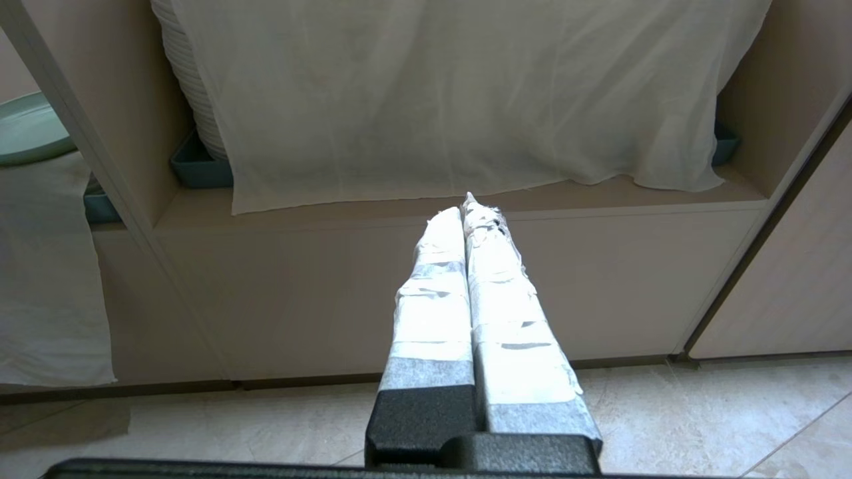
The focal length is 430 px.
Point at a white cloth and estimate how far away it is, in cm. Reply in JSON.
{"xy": [389, 98], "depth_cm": 54.8}
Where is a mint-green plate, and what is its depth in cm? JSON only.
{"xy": [34, 135], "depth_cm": 58.3}
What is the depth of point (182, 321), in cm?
66.7
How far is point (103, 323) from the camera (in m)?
0.605
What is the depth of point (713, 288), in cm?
68.2
